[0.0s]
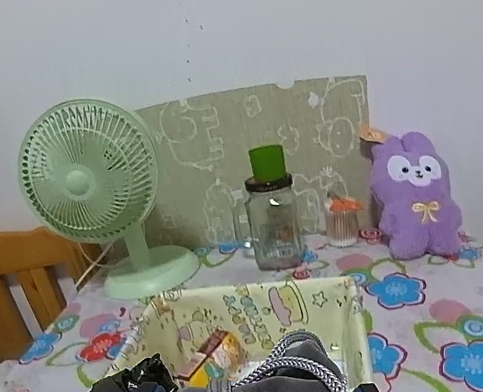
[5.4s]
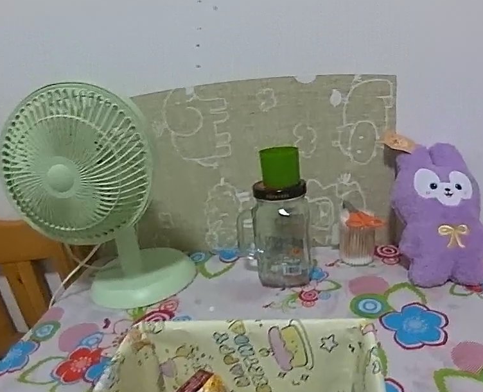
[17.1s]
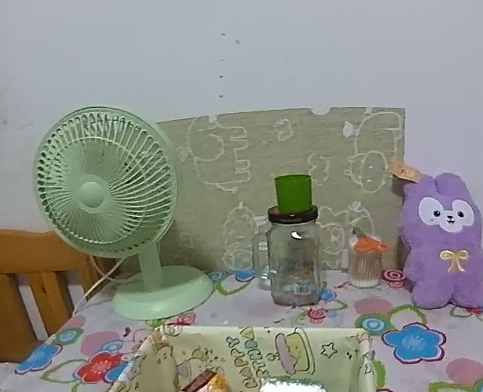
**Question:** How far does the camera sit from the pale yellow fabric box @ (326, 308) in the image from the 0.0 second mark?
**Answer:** It's 349 millimeters away.

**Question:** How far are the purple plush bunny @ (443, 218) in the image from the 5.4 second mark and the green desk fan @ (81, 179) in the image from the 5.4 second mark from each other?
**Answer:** It comes to 455 millimeters.

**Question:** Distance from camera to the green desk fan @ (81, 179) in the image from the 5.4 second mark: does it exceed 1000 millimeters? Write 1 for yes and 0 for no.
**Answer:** 0

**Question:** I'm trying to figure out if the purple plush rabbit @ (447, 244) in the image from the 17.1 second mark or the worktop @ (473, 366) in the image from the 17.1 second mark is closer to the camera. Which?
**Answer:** The worktop sits closer.

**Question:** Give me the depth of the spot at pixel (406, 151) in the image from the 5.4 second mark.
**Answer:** 558 millimeters from the camera.

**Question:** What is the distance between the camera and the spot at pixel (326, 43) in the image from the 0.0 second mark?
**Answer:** Depth: 635 millimeters.

